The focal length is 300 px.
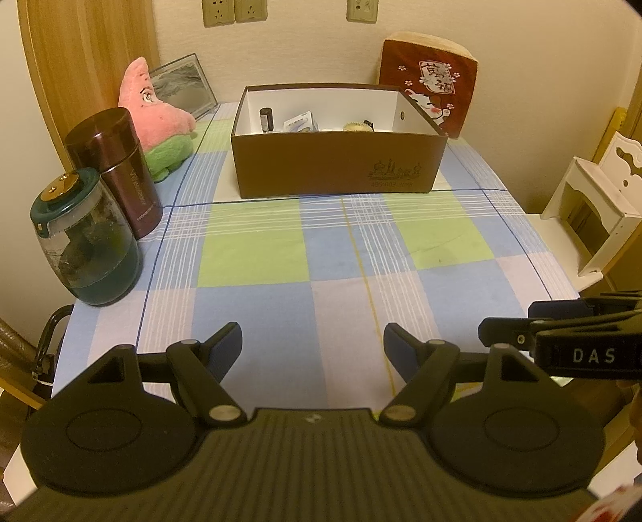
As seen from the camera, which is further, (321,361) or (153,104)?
(153,104)

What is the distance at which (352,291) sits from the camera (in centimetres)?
37.7

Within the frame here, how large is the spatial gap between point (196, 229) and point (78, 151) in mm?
225

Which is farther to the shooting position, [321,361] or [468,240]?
[468,240]

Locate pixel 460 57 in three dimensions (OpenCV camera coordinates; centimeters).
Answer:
(33.4, -44.6, 51.0)

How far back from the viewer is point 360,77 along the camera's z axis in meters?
0.771

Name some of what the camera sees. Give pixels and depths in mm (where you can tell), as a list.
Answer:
- dark cylinder (266, 119): 539 mm
- pink plush (161, 121): 455 mm
- brown box (337, 165): 458 mm
- pale packet (300, 123): 569 mm
- maroon flask (120, 173): 347 mm
- glass jar (86, 241)

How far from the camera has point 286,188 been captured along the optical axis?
0.485 m

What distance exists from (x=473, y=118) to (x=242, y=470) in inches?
45.63

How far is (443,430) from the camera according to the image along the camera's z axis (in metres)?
0.052

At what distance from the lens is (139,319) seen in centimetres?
33.6

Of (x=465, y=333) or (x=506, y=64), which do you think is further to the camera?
(x=506, y=64)

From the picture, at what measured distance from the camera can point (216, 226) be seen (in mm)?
451

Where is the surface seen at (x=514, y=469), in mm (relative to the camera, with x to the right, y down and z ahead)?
(38, 41, 36)

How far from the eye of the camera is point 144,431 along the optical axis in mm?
49

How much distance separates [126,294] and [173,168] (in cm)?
29.8

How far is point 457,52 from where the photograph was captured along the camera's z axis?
517mm

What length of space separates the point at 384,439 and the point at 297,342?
28.5cm
